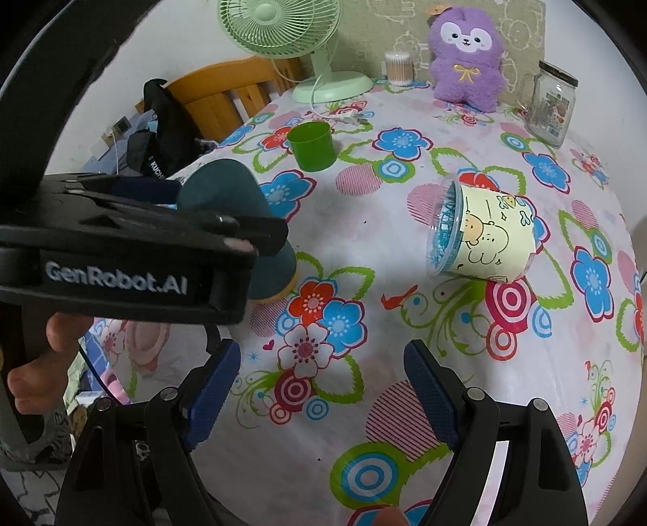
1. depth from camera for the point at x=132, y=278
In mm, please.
39mm.
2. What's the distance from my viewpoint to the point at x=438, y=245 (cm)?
19.1cm.
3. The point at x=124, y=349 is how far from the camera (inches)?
8.5in.
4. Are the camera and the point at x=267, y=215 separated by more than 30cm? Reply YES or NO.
NO.
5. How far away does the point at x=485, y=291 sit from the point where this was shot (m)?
0.167m.
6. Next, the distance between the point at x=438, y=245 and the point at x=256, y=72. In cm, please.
65.9cm.
